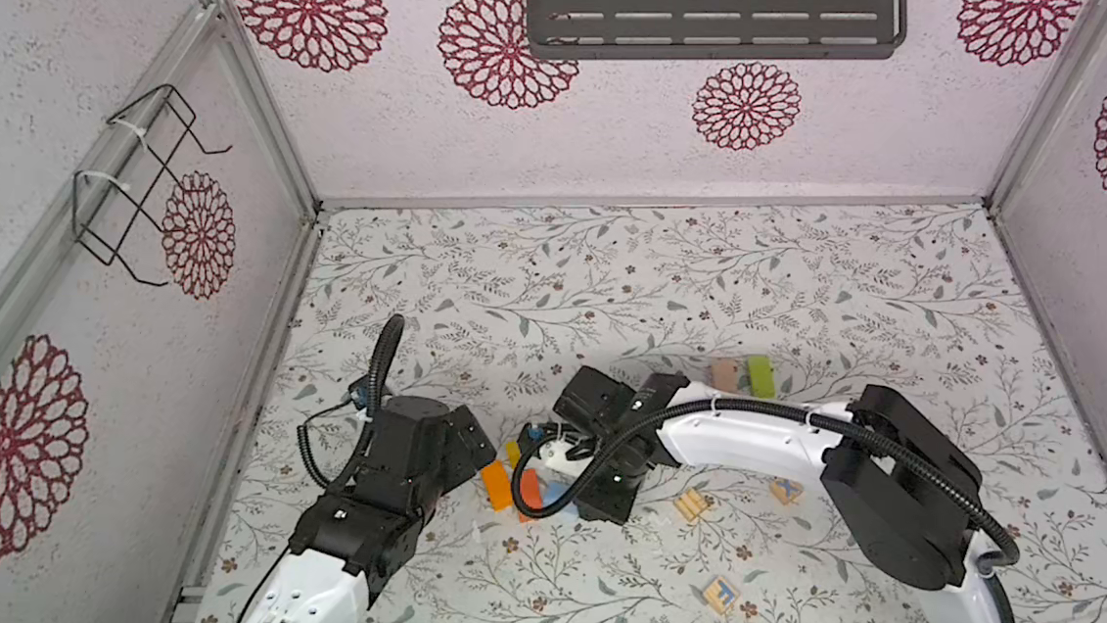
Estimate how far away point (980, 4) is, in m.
1.01
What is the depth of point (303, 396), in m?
1.01
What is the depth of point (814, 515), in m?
0.90
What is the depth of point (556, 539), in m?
0.88
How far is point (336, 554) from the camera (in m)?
0.56
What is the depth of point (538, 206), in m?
1.24
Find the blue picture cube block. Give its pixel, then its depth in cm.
(720, 595), 82.5 cm
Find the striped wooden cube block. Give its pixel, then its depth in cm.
(688, 504), 89.3 cm
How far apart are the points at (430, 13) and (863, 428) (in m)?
0.80
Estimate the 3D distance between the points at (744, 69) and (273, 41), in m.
0.69
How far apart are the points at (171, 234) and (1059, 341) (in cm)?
126.5
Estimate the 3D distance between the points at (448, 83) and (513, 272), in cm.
30.4
